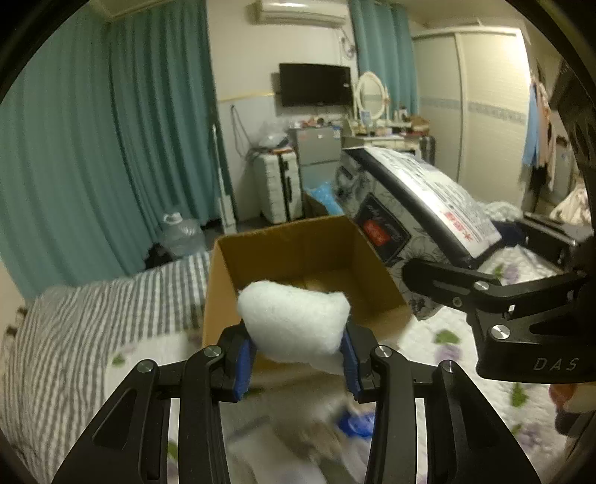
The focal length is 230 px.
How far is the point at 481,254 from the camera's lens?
82mm

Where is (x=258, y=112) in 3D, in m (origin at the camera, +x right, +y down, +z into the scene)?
(-0.317, -1.187, 1.702)

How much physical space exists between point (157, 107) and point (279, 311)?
213.2cm

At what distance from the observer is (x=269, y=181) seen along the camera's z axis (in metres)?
1.65

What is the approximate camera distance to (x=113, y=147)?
123.7cm

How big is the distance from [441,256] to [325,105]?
2197 millimetres

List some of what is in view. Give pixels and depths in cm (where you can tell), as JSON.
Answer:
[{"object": "suitcase", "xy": [278, 186], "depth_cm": 169.4}, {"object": "grey striped blanket", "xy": [93, 335]}, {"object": "open cardboard box", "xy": [298, 246], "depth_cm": 34.7}]

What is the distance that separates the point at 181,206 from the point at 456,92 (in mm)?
2985

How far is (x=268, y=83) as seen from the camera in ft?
5.23

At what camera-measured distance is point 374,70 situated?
5.593 ft

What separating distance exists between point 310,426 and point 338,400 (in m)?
0.05

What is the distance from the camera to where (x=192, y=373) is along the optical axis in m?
0.06

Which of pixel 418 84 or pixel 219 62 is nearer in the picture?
pixel 219 62

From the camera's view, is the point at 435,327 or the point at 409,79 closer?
the point at 435,327

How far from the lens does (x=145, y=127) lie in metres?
1.43

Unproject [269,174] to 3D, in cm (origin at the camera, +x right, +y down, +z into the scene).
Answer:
(-18.8, -55.3, 161.8)

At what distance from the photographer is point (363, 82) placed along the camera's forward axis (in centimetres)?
174.9

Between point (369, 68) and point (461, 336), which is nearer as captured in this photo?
point (461, 336)
